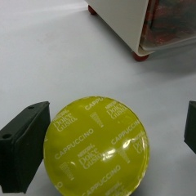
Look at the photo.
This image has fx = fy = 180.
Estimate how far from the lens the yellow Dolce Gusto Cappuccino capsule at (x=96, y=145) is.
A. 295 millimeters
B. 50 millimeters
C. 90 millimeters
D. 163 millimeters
C.
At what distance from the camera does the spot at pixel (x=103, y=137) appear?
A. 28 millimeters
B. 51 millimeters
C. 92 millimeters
C.
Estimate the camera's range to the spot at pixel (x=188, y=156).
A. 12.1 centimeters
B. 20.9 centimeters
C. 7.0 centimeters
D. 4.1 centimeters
A.
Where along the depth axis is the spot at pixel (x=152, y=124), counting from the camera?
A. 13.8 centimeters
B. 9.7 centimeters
A.
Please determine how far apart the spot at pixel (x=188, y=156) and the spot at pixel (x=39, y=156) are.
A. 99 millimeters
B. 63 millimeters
A.
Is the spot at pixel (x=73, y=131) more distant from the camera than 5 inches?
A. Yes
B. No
B.
